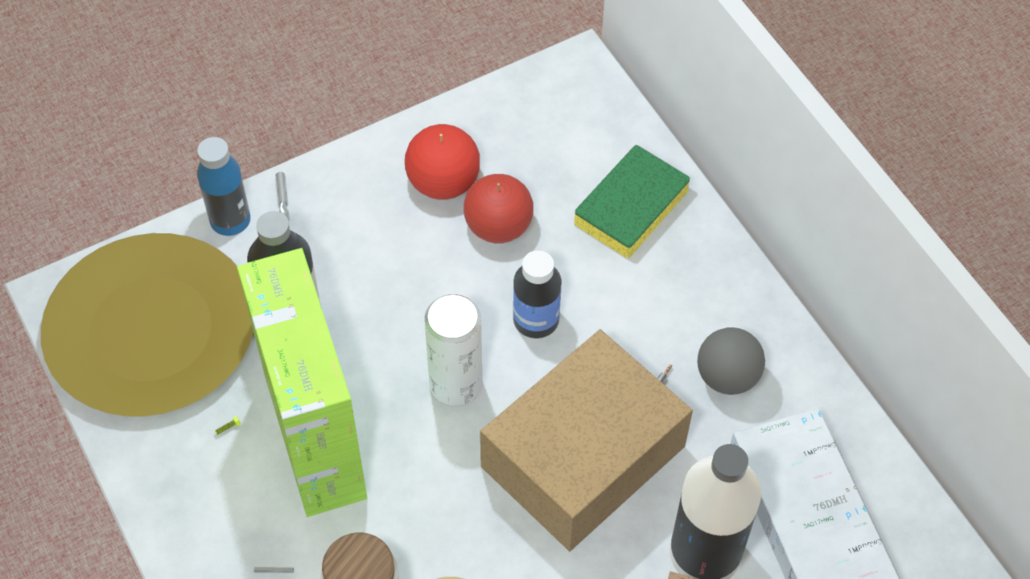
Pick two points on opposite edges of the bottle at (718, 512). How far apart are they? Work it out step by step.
True size ≈ 6.5 cm
Edge pixels: (679, 502), (753, 521)
Size in pixels = √((753 − 679)² + (521 − 502)²) = 76 px
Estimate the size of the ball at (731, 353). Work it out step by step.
True size ≈ 6.5 cm
Edge pixels: (731, 327), (731, 394)
Size in pixels = 394 − 327 = 67 px
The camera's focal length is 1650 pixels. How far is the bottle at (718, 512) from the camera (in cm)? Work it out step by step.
Distance from the camera = focal length × true size ÷ size in pixels = 1650 × 6.5 ÷ 76 = 141.1 cm
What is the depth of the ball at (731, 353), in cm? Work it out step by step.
Distance from the camera = focal length × true size ÷ size in pixels = 1650 × 6.5 ÷ 67 = 160.1 cm
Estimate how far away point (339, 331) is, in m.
1.679
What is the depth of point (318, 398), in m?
1.406
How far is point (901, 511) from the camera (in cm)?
157.9
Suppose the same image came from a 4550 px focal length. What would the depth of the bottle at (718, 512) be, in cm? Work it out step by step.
Distance from the camera = focal length × true size ÷ size in pixels = 4550 × 6.5 ÷ 76 = 389.1 cm
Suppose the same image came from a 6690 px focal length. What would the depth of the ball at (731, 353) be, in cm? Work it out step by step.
Distance from the camera = focal length × true size ÷ size in pixels = 6690 × 6.5 ÷ 67 = 649.0 cm
